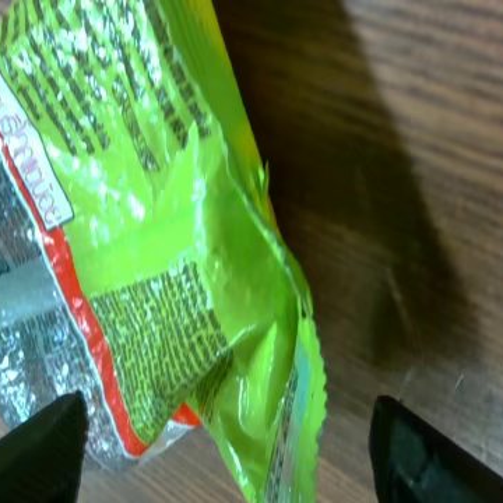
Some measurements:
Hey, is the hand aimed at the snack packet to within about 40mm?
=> No
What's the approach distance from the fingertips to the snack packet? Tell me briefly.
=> About 22mm, forward only.
